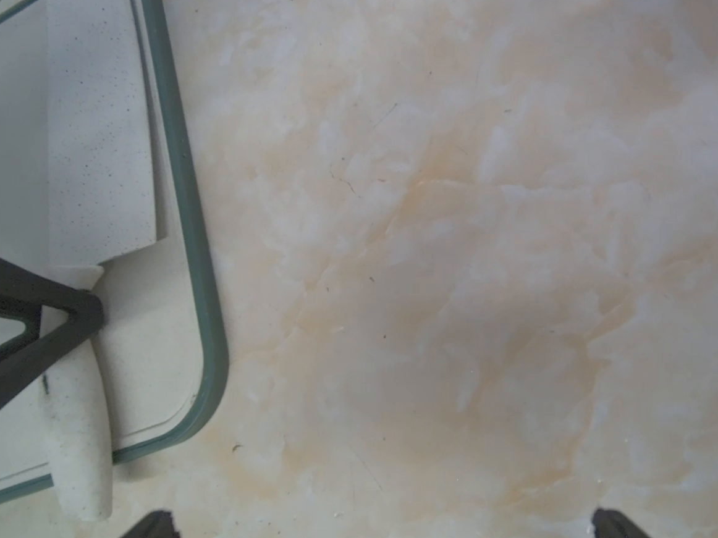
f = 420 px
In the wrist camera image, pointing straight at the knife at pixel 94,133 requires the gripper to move up.
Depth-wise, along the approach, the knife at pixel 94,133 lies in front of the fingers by 177 millimeters.
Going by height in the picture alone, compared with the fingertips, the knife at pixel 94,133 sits higher.
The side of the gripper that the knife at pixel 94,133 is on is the left.
